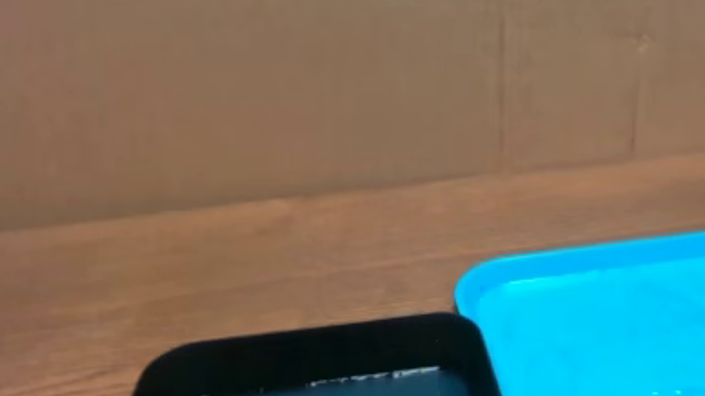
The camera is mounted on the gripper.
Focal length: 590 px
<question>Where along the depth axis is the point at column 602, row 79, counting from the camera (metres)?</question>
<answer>0.592 m</answer>
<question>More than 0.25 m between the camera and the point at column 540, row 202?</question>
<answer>Yes</answer>
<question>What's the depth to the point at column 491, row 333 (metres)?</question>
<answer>0.374 m</answer>
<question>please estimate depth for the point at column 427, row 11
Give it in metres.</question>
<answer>0.567 m</answer>
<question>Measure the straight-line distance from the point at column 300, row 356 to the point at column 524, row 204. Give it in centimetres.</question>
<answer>29.2 cm</answer>
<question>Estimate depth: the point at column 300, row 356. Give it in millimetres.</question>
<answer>345 mm</answer>
